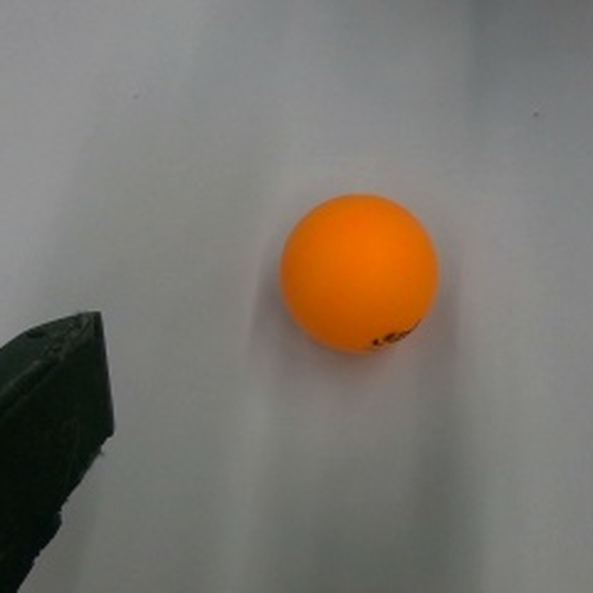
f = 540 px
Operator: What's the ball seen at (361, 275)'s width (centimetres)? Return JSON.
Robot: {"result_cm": 3.9}
